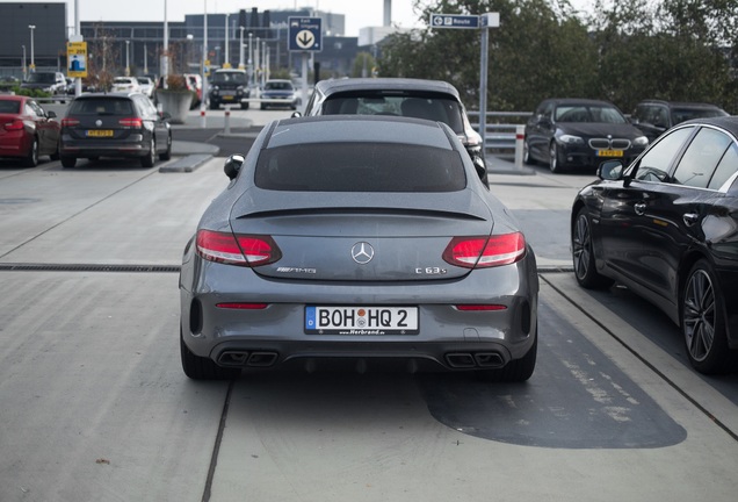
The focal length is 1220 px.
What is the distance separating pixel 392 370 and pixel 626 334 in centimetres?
282

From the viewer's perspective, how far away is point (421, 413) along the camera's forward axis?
19.9 feet

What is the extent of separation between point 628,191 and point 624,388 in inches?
90.7

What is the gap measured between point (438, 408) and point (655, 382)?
1.36 m

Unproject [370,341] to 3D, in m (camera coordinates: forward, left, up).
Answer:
(5.65, -0.01, -0.42)

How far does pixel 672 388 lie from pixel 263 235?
2.44 metres

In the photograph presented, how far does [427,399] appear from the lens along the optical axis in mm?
6355

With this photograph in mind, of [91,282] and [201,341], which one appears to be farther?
[91,282]

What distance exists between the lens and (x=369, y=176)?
20.6 feet

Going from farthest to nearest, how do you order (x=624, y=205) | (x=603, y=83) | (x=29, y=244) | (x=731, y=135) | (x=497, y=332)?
(x=603, y=83), (x=29, y=244), (x=624, y=205), (x=731, y=135), (x=497, y=332)

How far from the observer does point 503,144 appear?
29188 millimetres

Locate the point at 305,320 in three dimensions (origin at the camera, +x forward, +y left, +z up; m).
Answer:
(5.65, 0.29, -0.32)

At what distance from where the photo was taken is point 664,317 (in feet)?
28.7

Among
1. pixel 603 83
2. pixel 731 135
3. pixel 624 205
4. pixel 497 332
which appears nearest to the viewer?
pixel 497 332

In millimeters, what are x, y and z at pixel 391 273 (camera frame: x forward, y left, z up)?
(5672, -105, -105)

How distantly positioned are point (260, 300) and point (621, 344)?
3.00 m

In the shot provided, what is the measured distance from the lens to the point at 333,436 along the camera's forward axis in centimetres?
561

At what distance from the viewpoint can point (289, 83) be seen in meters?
60.2

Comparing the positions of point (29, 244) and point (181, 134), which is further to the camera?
point (181, 134)

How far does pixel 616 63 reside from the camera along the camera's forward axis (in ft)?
105

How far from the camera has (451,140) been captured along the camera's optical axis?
6953 millimetres

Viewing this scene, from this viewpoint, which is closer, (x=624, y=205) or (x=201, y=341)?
(x=201, y=341)

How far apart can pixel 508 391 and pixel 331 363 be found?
1.21 metres
